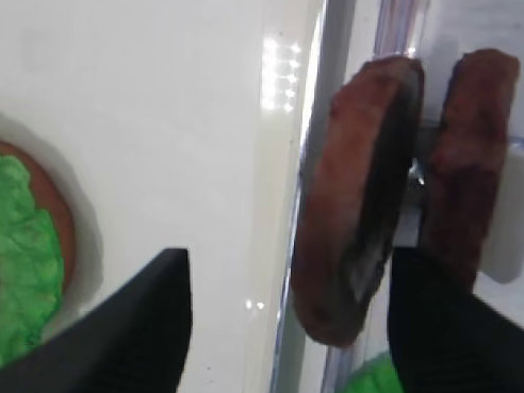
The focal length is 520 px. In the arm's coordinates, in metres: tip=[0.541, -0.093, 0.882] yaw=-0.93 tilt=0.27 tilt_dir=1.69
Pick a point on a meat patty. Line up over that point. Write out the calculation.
Meat patty: at (359, 203)
Spot straight below the gripper: (292, 276)
Offset right in the image ≈ 0.016 m
Offset up in the image ≈ 0.019 m
Image right, in the arm's axes = (cos(yaw), sin(yaw)) = (cos(-0.93), sin(-0.93)) = (0.598, -0.802)
Image up, in the arm's axes = (-sin(yaw), cos(yaw)) = (0.802, 0.598)
Move = offset right · image right + offset up · image up = 0.016 · (0.598, -0.802) + 0.019 · (0.802, 0.598) = (0.025, -0.001) m
Goal = tip + move = (0.541, -0.093) + (0.025, -0.001) = (0.566, -0.094) m
Length of the move = √(0.025² + (-0.001)²) = 0.025 m
Lined up to begin with (within 0.02 m)? 0.025 ≥ 0.02, so no
